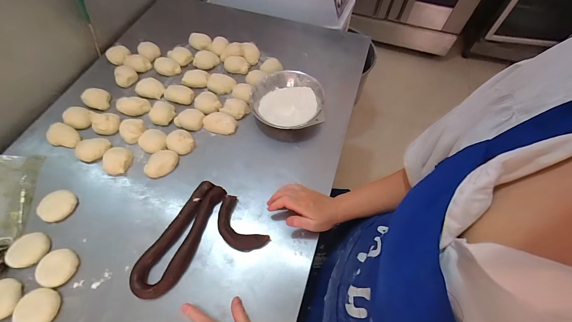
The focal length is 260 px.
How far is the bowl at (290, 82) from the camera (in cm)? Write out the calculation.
Opposite edges: (250, 98), (325, 98)
Real size ≈ 19.7 cm
Size in the image = 325 − 250 = 75 px
Distance from the camera = focal length × real size / size in the image = 260 × 19.7 / 75 = 68.3 cm
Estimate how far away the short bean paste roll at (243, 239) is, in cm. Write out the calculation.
Opposite edges: (222, 199), (262, 247)
Real size ≈ 13.0 cm
Size in the image = √((262 − 222)² + (247 − 199)²) = 62 px
Distance from the camera = focal length × real size / size in the image = 260 × 13.0 / 62 = 54.5 cm
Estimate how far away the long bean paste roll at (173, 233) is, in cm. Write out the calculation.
Opposite edges: (224, 189), (137, 297)
Real size ≈ 28.1 cm
Size in the image = √((224 − 137)² + (297 − 189)²) = 139 px
Distance from the camera = focal length × real size / size in the image = 260 × 28.1 / 139 = 52.6 cm
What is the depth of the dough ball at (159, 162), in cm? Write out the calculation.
Opposite edges: (145, 164), (177, 164)
Real size ≈ 7.5 cm
Size in the image = 177 − 145 = 32 px
Distance from the camera = focal length × real size / size in the image = 260 × 7.5 / 32 = 60.9 cm
